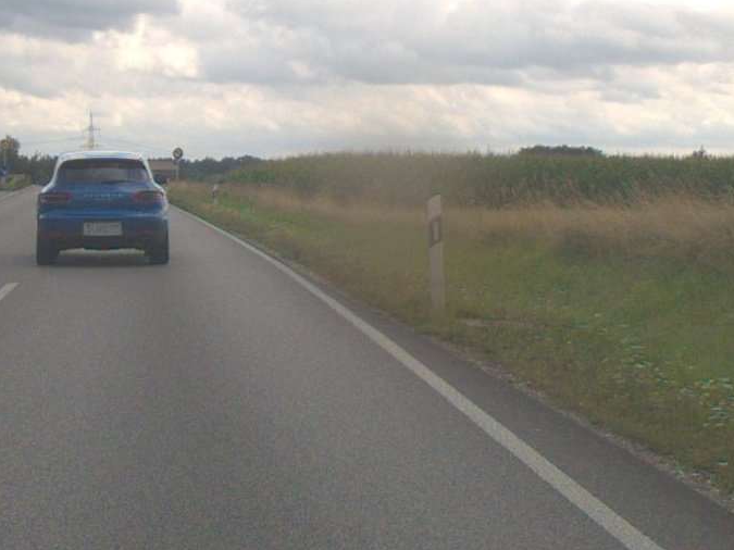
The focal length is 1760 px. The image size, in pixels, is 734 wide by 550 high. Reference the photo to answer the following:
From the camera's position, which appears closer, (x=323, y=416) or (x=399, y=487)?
(x=399, y=487)

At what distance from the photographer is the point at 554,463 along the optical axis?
28.4ft

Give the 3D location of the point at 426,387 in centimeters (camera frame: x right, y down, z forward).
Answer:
(37, 68, 1134)

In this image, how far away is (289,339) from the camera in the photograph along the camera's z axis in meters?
14.2

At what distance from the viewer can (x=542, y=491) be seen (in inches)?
315

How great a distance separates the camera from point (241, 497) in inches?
303

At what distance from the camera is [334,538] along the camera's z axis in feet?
22.7

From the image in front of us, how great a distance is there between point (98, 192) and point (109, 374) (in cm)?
1217

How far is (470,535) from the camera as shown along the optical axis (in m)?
7.06

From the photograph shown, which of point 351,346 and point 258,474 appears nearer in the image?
point 258,474

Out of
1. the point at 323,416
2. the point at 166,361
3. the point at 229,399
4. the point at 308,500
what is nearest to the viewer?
the point at 308,500

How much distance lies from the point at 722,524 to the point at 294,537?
175 centimetres

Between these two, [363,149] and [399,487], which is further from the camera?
[363,149]

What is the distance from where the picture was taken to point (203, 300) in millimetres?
18249

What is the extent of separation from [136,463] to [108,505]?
105 centimetres

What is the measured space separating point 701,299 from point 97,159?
33.6 ft

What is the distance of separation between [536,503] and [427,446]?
1550mm

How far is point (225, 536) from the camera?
695 cm

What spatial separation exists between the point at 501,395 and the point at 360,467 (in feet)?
8.71

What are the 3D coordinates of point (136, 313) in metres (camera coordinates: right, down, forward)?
(-2.17, 0.35, 16.46)

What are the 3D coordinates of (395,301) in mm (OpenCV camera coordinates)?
(276, 245, 17706)

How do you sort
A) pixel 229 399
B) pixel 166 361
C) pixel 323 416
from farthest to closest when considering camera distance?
pixel 166 361 > pixel 229 399 > pixel 323 416

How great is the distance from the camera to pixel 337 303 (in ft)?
57.7
